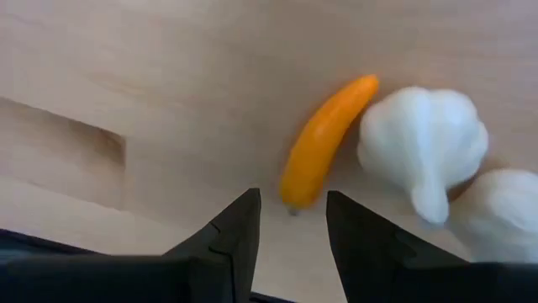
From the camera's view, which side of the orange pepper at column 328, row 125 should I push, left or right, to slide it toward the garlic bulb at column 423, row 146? left
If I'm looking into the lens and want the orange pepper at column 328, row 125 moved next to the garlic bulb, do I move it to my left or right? left
